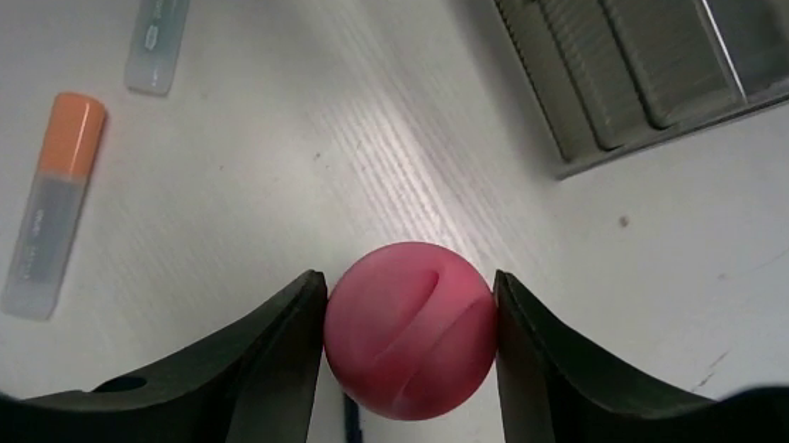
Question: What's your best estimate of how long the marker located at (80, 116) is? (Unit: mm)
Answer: 120 millimetres.

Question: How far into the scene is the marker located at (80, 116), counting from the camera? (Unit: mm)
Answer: 284 millimetres.

